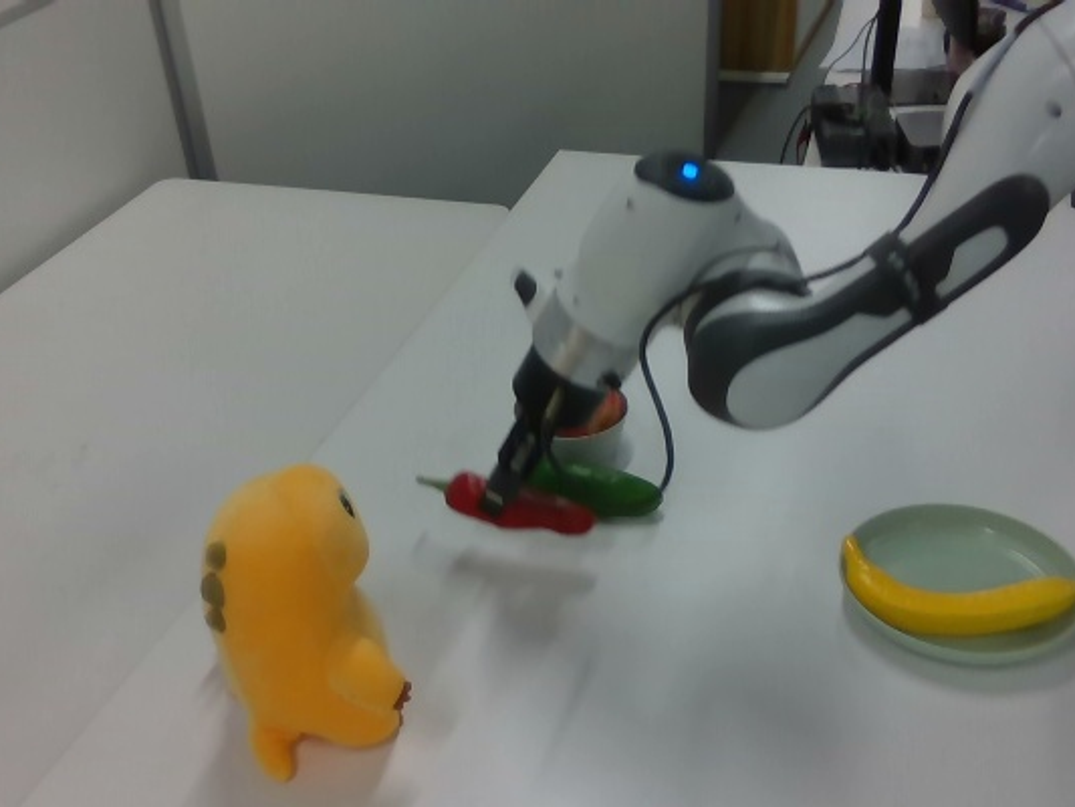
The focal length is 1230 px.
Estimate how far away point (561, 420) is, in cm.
98.3
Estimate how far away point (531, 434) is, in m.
0.997
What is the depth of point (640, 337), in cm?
92.4
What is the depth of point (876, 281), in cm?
81.4
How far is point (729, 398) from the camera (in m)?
0.855
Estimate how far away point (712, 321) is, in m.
0.869
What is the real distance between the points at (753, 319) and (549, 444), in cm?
23.5
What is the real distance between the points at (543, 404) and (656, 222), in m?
0.186
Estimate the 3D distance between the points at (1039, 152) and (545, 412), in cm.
39.5
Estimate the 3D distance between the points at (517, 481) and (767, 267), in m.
0.259
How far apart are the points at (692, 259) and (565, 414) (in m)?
0.169
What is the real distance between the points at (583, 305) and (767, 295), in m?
0.135
